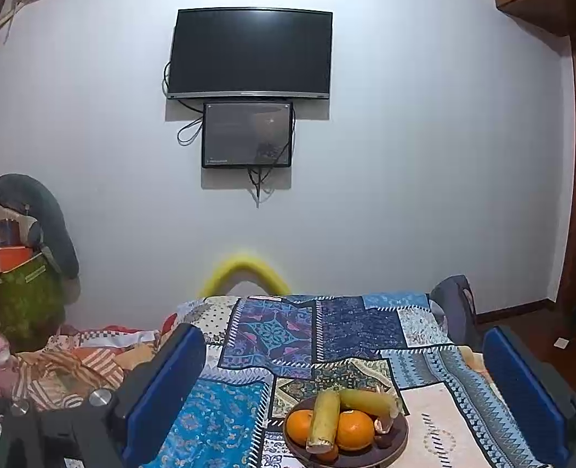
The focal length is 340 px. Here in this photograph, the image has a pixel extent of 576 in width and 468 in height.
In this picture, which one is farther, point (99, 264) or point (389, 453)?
point (99, 264)

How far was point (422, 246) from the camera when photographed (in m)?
1.68

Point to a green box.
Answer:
(16,294)

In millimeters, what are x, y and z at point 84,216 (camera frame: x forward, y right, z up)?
(1454, -1019, 82)

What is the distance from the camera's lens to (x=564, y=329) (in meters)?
1.58

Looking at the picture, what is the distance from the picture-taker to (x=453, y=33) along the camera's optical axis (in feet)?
4.73

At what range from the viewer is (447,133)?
156.0 cm

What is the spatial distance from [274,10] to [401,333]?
141.5 centimetres

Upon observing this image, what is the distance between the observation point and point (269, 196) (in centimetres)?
154.3

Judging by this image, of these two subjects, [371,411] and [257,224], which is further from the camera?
[257,224]

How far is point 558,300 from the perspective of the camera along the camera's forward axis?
70.17 inches

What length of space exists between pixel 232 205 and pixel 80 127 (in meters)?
0.88

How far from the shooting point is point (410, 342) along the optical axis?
28.09 inches

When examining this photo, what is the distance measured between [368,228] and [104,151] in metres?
1.35

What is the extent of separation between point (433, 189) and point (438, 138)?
10.67 inches

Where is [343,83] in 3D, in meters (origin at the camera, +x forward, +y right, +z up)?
(1.461, 0.241, 0.711)

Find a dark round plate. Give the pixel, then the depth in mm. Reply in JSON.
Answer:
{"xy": [394, 452], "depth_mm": 389}

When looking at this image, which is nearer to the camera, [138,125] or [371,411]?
[371,411]

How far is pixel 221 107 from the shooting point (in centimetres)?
136.6

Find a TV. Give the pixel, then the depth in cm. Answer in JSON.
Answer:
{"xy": [250, 53], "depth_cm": 133.3}
